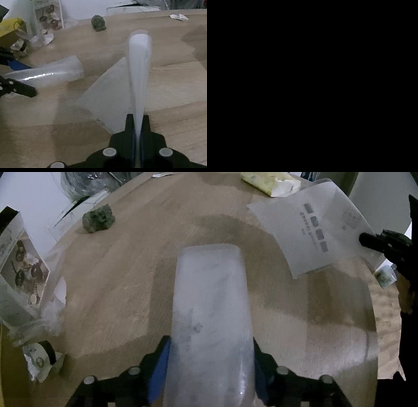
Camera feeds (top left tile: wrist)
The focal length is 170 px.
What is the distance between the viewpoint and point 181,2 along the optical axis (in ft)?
2.02

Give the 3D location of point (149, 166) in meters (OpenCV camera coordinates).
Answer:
(0.021, 0.042, 0.075)

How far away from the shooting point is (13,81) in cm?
23.8

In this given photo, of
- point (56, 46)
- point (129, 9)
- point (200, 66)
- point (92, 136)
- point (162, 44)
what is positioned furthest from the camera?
point (129, 9)

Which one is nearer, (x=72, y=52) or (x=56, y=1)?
(x=72, y=52)

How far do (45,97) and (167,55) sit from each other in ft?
0.79

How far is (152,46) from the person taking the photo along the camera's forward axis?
1.128 feet

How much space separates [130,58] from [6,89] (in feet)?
0.64

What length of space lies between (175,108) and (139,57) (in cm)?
11.4

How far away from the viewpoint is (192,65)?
27.1cm

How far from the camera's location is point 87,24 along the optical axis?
51.2cm

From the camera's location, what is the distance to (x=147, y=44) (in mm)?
140

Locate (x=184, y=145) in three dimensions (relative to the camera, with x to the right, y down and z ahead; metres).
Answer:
(0.088, 0.072, 0.164)

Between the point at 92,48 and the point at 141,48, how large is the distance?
256 millimetres

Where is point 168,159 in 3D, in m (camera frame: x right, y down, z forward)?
(0.030, 0.037, 0.071)

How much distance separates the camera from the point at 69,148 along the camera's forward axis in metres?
0.19

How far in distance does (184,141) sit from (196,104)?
0.06m

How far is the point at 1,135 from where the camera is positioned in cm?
21.7

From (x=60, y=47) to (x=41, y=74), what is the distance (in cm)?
15.5

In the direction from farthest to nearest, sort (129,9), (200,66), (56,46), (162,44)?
(129,9)
(56,46)
(162,44)
(200,66)

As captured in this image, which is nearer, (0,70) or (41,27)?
(0,70)

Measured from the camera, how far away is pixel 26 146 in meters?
0.20

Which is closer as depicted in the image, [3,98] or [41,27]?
[3,98]
